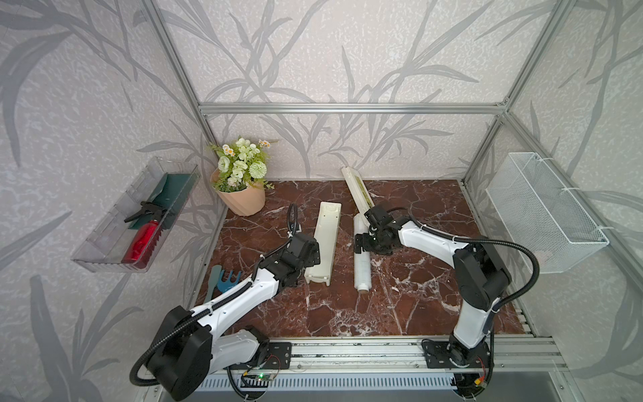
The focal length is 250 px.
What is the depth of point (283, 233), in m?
1.04
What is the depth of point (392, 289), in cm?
88.7
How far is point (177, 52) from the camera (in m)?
0.81
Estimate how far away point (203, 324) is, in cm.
42.9
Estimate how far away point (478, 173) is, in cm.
118.5
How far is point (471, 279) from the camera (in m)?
0.48
